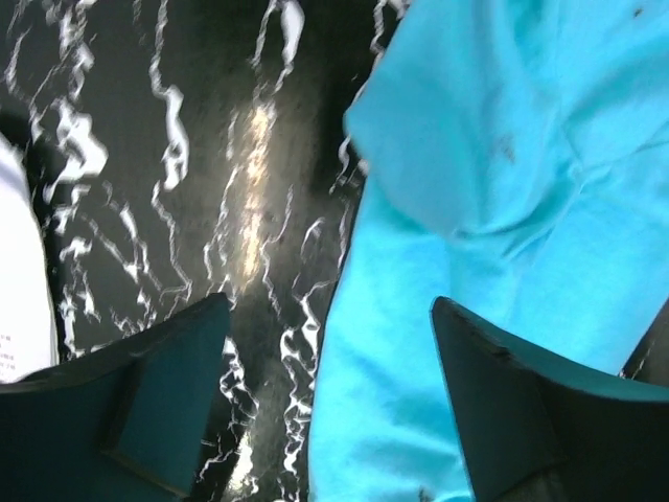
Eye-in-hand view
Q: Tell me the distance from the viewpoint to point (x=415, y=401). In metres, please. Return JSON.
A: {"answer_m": 0.261}
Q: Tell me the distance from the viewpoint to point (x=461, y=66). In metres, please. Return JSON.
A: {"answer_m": 0.175}
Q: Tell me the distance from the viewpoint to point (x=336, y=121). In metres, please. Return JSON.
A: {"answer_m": 0.209}
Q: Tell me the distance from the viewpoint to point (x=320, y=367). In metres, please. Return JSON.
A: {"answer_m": 0.264}
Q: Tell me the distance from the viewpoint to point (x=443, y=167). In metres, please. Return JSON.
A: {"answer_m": 0.184}
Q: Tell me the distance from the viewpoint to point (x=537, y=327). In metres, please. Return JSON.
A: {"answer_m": 0.242}
